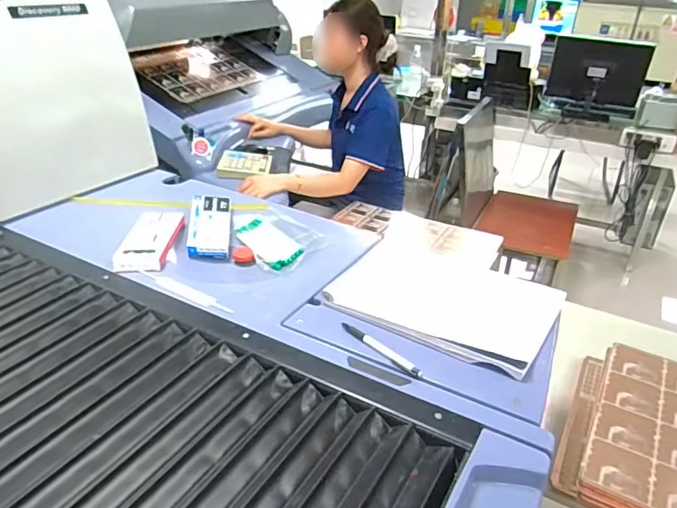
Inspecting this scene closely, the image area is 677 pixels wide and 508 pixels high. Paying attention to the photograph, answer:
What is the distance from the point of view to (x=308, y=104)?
86.77 inches

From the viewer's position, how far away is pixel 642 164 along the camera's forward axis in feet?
7.248

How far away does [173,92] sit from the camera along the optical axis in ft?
6.286

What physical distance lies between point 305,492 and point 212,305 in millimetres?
331

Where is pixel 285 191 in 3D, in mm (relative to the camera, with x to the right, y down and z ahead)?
(-158, -189, 1576)

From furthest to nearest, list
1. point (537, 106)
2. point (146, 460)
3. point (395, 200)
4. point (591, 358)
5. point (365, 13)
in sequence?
1. point (537, 106)
2. point (395, 200)
3. point (365, 13)
4. point (591, 358)
5. point (146, 460)

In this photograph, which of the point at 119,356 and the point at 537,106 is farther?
the point at 537,106

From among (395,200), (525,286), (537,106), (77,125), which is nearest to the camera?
(525,286)

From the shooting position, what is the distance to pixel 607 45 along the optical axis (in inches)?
86.20

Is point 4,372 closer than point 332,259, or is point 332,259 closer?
point 4,372

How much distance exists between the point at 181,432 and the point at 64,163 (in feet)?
2.455

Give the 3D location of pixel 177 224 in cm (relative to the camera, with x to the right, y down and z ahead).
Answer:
(-28.4, -5.0, 92.9)

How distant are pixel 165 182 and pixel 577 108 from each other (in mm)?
1962

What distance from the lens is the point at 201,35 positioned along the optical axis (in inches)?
83.08

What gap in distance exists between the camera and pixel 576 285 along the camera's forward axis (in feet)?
8.601

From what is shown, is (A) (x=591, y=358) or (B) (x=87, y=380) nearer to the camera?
(B) (x=87, y=380)

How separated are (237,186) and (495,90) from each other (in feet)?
4.900

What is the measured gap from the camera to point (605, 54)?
2219 millimetres

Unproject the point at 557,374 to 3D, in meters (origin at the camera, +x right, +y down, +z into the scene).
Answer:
(0.420, 0.231, 0.939)

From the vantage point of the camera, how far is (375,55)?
5.498 feet

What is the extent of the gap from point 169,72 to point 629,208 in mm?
2097

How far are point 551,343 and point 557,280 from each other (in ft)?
7.354

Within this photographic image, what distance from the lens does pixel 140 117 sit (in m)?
1.156
